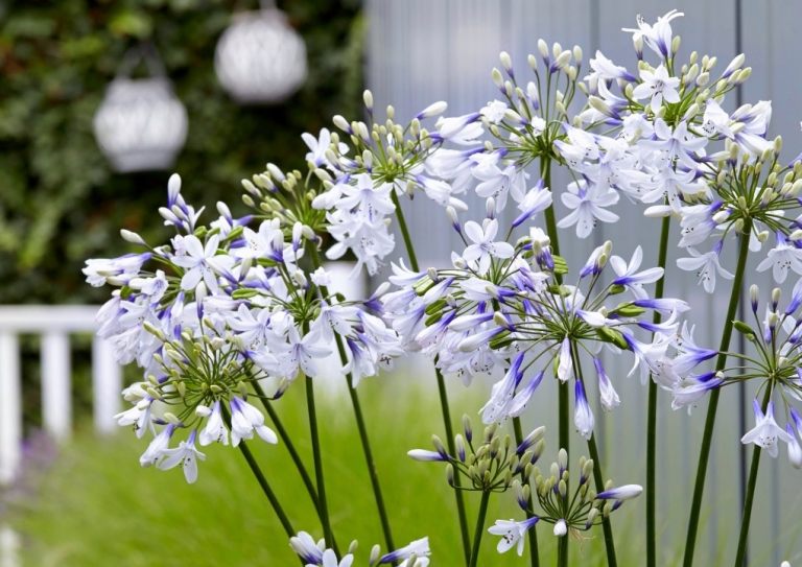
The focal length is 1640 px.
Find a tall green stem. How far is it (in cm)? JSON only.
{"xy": [360, 428], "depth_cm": 103.0}
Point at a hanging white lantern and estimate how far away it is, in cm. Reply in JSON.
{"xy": [141, 121], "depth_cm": 408.8}
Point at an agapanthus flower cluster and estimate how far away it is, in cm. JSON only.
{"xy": [537, 317], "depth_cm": 91.8}
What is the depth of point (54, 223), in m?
4.372
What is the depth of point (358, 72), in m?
4.503
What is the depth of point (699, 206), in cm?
93.4
